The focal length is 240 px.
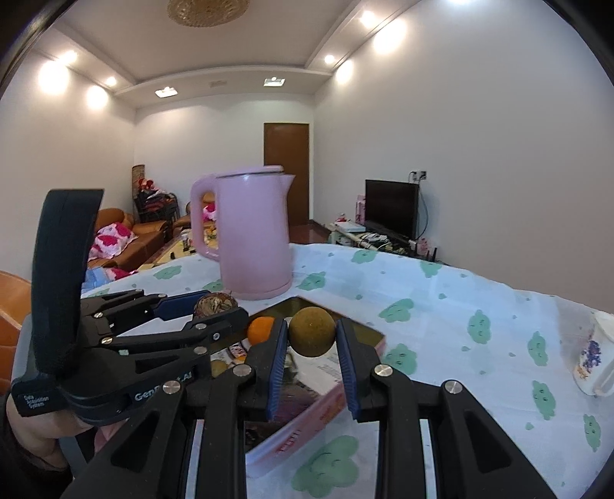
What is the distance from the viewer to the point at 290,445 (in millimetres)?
143

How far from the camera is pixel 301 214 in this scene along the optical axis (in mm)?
4487

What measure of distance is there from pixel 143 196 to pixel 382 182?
12.115 feet

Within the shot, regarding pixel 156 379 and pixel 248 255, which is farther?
pixel 248 255

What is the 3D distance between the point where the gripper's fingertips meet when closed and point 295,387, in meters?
0.084

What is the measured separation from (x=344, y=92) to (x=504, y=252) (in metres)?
2.854

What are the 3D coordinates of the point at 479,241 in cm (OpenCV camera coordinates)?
(106.0, -14.8, 119.2)

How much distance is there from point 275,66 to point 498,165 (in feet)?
11.132

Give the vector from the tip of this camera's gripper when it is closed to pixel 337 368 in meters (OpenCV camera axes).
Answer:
(0.030, 0.083, 0.124)

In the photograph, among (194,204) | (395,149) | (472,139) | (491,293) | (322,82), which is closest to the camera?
(491,293)

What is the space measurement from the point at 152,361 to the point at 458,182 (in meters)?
1.726

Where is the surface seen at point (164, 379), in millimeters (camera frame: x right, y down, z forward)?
(-65, 51, 81)

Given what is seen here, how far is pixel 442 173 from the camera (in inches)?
55.67

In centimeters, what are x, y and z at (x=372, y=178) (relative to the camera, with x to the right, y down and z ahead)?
(66.5, -92.2, 234.6)

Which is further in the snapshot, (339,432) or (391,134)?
(391,134)

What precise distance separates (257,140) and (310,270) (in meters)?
4.179

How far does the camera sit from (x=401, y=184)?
170.4 centimetres

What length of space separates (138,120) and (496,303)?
5345mm

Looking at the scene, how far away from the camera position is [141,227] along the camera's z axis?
2744 mm

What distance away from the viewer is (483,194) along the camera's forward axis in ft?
3.641

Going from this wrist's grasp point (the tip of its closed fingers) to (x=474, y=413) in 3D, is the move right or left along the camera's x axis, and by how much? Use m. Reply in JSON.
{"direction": "right", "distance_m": 0.050}

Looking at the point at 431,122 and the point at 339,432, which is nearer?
the point at 339,432

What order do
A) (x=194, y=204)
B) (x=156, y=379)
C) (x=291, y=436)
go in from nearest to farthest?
(x=156, y=379), (x=291, y=436), (x=194, y=204)

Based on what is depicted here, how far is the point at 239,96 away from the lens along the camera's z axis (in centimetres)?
345.1

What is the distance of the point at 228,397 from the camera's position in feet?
0.206

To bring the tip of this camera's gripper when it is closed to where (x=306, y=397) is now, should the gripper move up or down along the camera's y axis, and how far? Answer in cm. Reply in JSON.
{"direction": "down", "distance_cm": 7.0}

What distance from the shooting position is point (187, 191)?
12.310 ft
